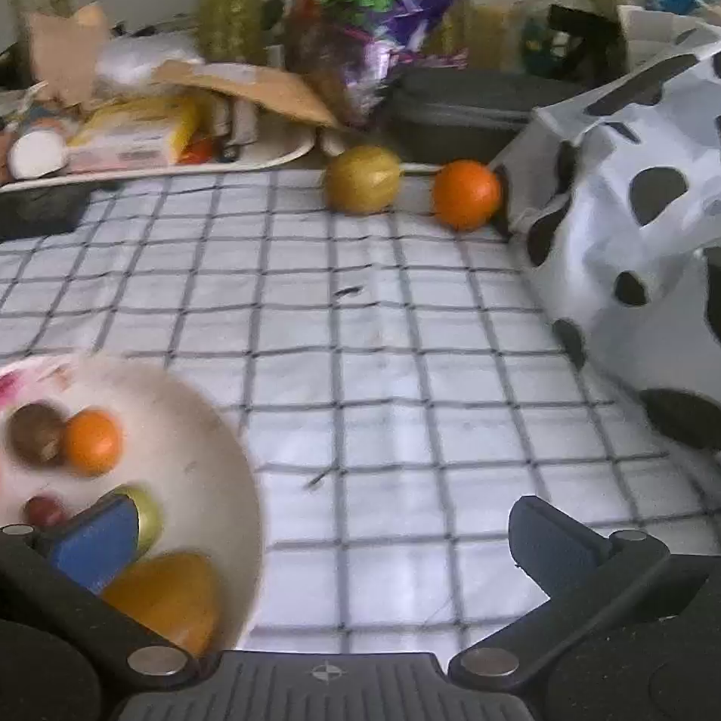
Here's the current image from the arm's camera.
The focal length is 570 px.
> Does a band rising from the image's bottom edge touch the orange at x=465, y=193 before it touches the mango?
No
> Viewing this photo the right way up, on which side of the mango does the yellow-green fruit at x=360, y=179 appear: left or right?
Right
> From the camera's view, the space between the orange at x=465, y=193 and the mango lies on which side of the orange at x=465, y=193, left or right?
Left
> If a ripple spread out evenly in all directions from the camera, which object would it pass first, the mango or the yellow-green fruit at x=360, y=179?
The mango
